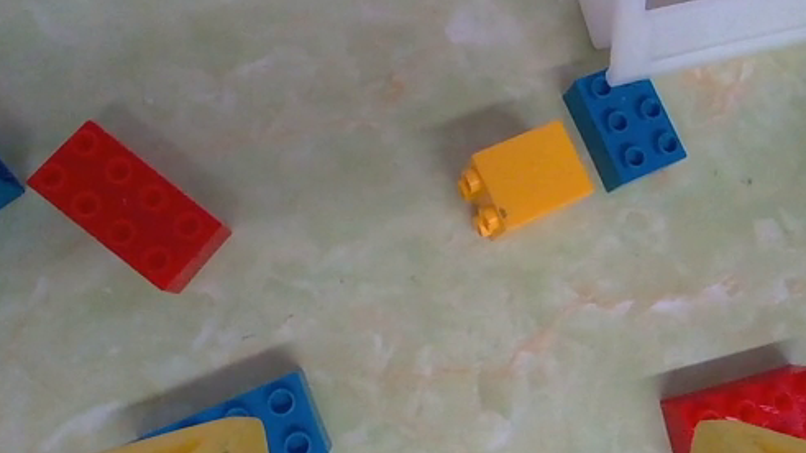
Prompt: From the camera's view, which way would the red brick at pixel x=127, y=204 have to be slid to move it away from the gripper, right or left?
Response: left

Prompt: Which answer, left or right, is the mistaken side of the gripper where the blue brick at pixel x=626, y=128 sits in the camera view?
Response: left

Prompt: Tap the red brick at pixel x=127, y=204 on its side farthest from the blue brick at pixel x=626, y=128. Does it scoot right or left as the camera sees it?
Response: right

